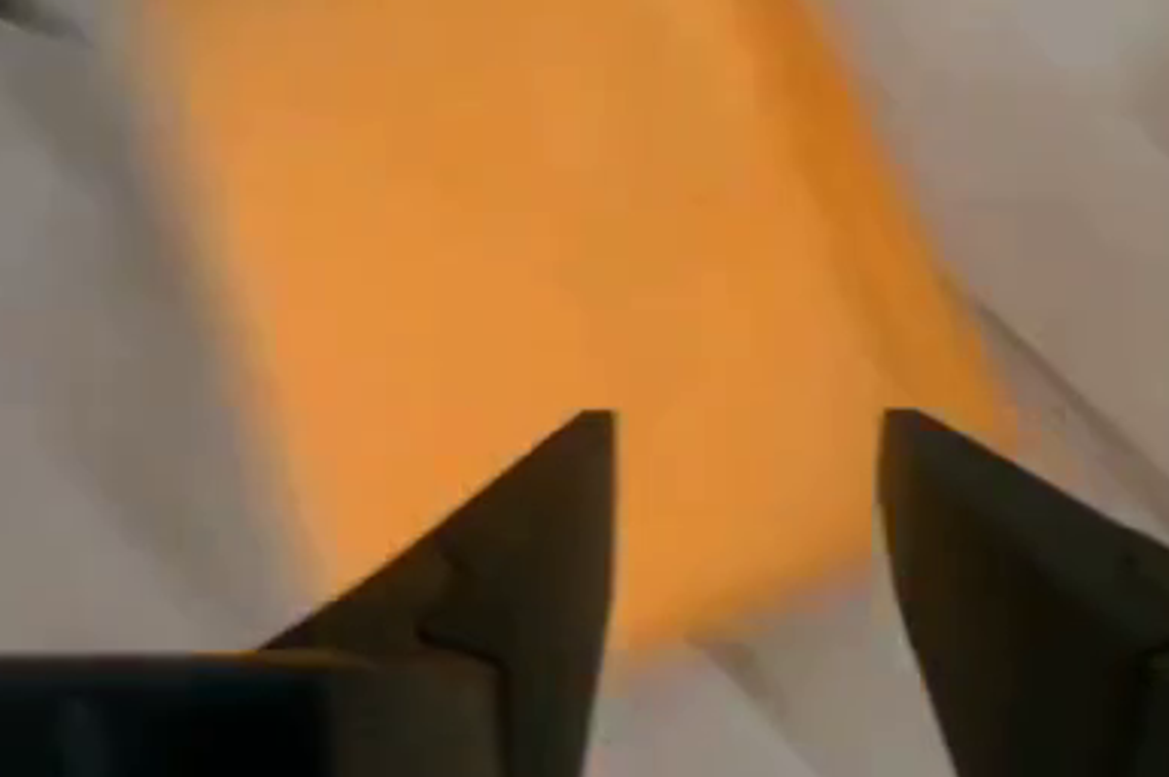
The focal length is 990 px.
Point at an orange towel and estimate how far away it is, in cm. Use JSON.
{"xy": [545, 207], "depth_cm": 22.5}
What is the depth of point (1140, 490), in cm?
19.3
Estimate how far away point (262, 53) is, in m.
0.248
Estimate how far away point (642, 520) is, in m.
0.209
